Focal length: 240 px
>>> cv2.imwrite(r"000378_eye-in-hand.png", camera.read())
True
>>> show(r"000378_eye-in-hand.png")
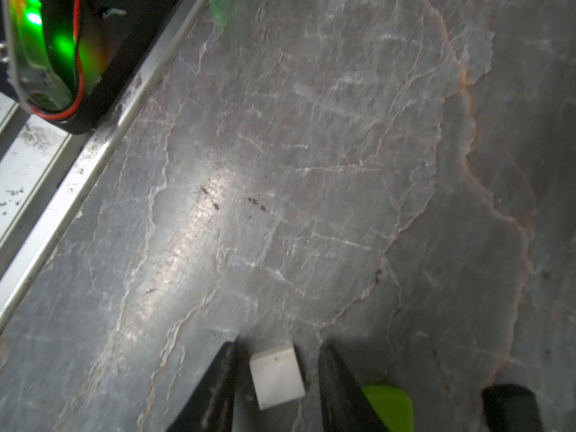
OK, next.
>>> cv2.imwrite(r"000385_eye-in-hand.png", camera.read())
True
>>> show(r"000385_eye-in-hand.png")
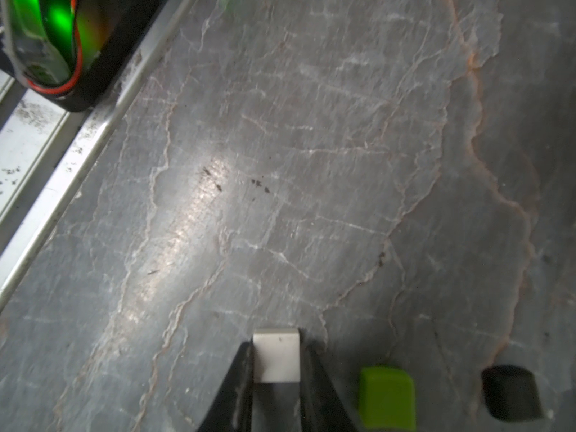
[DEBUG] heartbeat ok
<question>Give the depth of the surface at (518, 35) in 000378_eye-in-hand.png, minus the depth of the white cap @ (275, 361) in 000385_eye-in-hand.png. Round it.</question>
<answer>2 cm</answer>
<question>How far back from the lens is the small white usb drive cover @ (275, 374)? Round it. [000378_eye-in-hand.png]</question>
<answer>9 cm</answer>
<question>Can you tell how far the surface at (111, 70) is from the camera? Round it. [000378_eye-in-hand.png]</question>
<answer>10 cm</answer>
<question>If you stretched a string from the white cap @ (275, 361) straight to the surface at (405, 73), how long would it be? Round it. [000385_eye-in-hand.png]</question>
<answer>12 cm</answer>
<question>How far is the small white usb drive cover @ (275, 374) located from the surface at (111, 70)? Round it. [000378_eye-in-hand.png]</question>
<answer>14 cm</answer>
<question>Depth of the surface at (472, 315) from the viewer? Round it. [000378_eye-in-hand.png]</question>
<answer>10 cm</answer>
